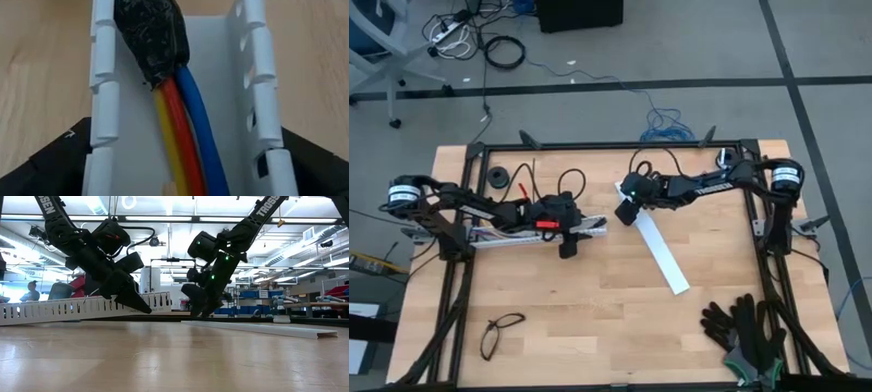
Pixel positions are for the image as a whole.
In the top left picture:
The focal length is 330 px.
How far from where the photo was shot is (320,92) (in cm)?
16.1

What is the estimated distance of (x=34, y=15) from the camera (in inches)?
7.17

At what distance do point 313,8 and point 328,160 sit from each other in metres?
0.133

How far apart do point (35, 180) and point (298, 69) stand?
13.9 centimetres

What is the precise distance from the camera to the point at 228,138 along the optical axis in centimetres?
10.9

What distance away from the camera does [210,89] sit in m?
0.115

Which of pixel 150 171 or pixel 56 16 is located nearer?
pixel 150 171

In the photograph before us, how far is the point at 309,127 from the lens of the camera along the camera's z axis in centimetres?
15.3

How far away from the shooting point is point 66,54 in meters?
0.170

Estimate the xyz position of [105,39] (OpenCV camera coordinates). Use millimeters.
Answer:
(-17, -14, 80)

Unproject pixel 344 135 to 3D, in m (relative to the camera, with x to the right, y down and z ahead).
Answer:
(0.073, 0.016, 0.152)

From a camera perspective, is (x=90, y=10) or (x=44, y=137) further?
(x=90, y=10)

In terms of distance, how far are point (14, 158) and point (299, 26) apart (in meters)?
0.157

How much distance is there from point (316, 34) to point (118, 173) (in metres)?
0.132

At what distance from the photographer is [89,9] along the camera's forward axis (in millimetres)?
185

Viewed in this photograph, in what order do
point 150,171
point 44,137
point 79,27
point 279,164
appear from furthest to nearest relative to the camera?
point 79,27 > point 44,137 > point 150,171 > point 279,164

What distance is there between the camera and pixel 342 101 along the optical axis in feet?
0.523

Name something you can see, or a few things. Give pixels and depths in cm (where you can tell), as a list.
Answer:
- white slotted rail (105, 82): 7.7 cm
- cables (182, 118)
